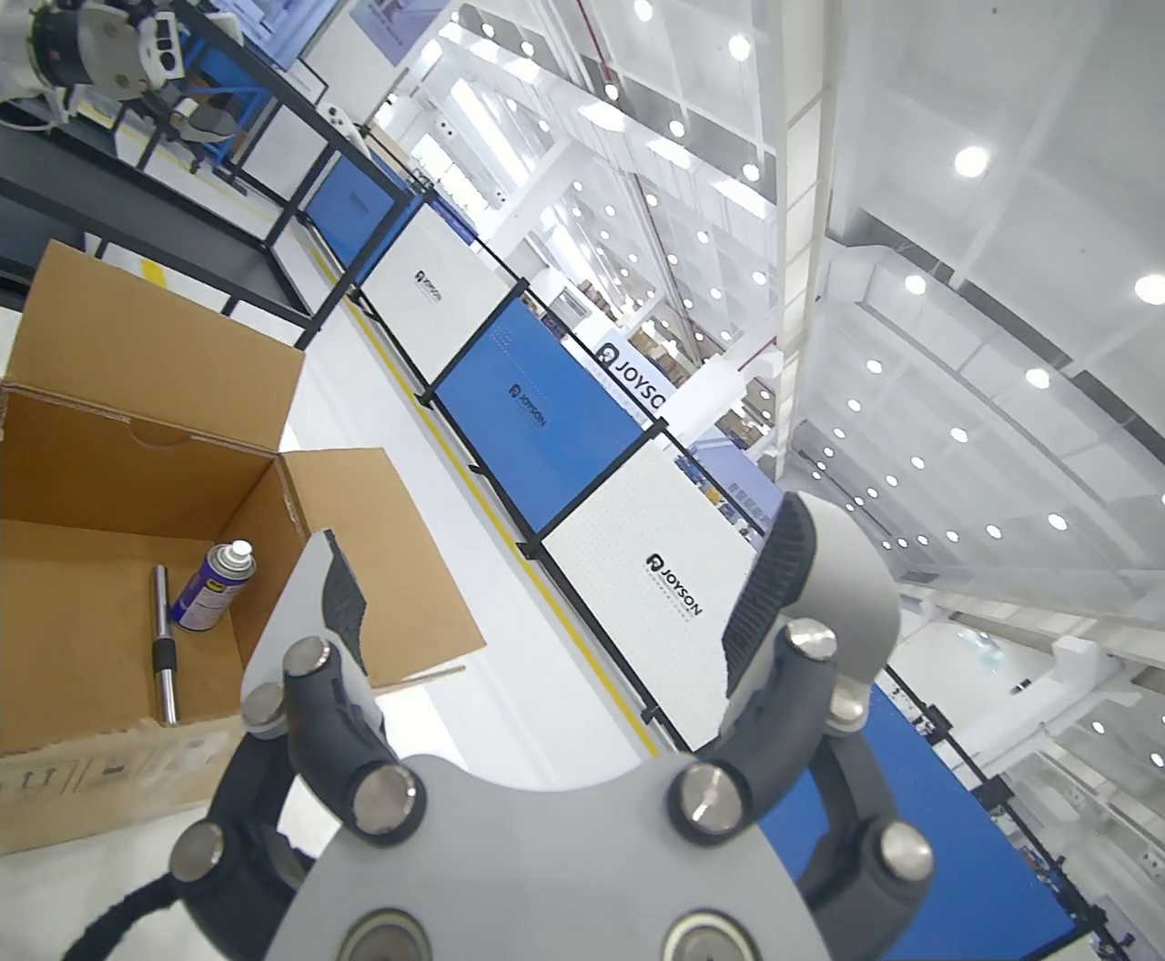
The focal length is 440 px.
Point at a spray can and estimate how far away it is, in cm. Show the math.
Position in the image: (228, 565)
Endpoints: (196, 571), (232, 599)
Span in the image = √((232 - 196)² + (599 - 571)²) = 46 px
True span ≈ 4.2 cm
Distance = focal length × true span / span in the image = 440 × 4.2 / 46 = 40.2 cm
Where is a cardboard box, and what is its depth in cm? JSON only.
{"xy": [143, 411], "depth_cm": 38.8}
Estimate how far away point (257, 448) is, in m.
0.470
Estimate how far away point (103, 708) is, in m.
0.334
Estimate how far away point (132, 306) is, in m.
0.361
